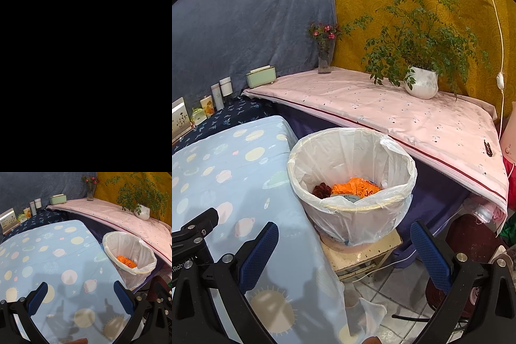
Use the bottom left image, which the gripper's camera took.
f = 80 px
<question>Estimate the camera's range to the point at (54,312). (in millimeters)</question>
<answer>154</answer>
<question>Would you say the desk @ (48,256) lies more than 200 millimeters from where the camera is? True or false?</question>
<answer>True.</answer>
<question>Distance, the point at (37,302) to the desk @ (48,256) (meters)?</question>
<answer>0.225</answer>
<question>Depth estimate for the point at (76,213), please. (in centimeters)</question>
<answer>56.5</answer>
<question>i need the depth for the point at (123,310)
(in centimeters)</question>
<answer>16.1</answer>
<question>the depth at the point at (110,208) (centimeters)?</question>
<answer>66.1</answer>
